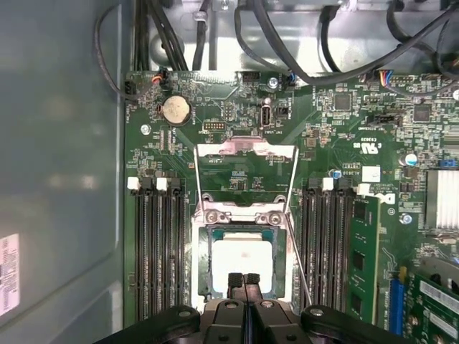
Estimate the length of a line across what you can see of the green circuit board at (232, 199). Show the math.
Actual size ≈ 22.2 cm
Edges: (125, 198), (424, 201)
Apparent size = sqrt((424 - 125)^2 + (201 - 198)^2) = 299 px
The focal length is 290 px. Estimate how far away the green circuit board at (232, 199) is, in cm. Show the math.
Distance from the camera = focal length * actual size / apparent size = 290 * 22.2 / 299 = 21.5 cm
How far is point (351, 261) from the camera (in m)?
0.201
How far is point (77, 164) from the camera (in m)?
0.156
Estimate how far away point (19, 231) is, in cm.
11.5
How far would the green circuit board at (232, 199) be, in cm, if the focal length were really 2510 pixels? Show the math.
Distance from the camera = focal length * actual size / apparent size = 2510 * 22.2 / 299 = 186.4 cm
